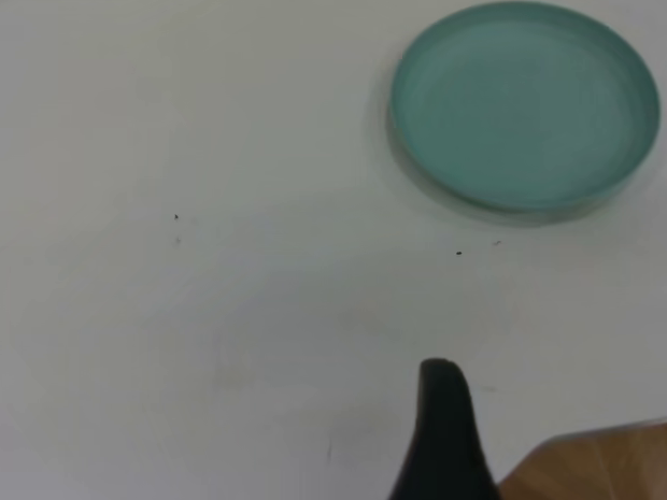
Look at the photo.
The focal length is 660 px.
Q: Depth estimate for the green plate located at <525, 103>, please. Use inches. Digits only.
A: 20.6
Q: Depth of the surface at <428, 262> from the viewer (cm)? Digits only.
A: 46.8
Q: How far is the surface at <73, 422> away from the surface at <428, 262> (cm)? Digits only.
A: 26.1
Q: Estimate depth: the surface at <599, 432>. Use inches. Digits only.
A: 16.2
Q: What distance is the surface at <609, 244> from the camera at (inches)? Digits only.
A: 18.3
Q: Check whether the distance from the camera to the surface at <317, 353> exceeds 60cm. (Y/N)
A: N
